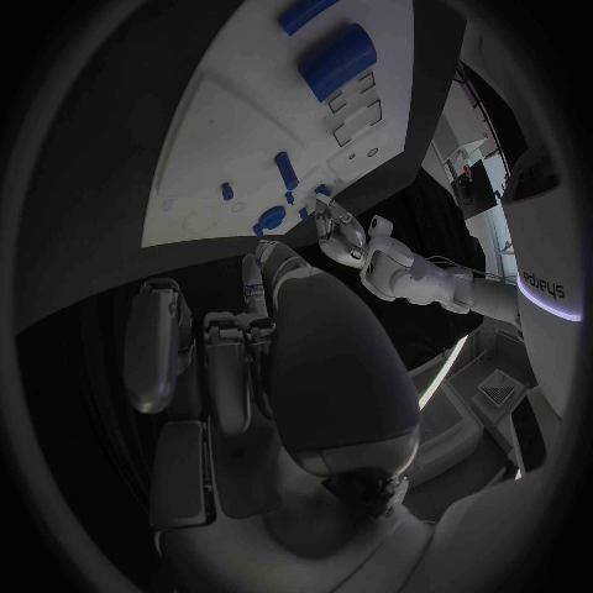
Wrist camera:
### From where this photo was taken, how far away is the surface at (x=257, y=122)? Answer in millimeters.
The surface at (x=257, y=122) has a depth from the camera of 118 mm.

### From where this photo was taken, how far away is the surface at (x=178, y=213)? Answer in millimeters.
The surface at (x=178, y=213) has a depth from the camera of 183 mm.

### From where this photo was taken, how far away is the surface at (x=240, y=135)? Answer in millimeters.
The surface at (x=240, y=135) has a depth from the camera of 122 mm.

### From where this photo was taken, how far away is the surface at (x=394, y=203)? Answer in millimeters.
The surface at (x=394, y=203) has a depth from the camera of 1017 mm.

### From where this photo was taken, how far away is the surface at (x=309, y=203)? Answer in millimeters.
The surface at (x=309, y=203) has a depth from the camera of 373 mm.

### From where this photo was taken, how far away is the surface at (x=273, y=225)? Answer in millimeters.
The surface at (x=273, y=225) has a depth from the camera of 355 mm.

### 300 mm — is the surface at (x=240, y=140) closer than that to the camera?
yes

